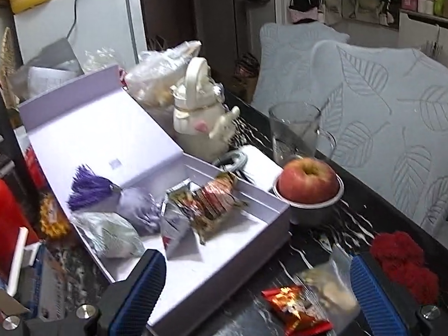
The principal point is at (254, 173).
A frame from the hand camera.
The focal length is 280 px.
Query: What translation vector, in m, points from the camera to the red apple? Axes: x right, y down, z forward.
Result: [0.066, 0.004, 0.356]
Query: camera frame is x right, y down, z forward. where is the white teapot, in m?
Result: [-0.087, -0.091, 0.474]
